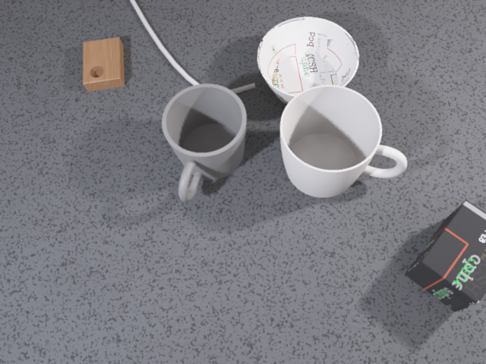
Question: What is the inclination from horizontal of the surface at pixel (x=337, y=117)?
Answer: About 84 deg

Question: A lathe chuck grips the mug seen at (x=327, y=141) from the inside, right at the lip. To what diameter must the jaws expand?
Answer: About 0.10 m

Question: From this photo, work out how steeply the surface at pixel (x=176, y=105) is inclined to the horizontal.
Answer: About 85 deg

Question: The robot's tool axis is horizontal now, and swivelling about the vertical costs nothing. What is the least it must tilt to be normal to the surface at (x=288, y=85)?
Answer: About 90 deg

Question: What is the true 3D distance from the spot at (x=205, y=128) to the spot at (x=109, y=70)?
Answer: About 0.15 m

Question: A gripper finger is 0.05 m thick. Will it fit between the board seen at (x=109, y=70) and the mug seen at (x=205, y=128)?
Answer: Yes

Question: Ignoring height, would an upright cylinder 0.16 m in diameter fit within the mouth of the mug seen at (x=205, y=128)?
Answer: No

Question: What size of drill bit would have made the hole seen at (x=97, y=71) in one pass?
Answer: About 0.02 m

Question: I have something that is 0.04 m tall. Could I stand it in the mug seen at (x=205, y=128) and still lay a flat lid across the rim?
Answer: Yes

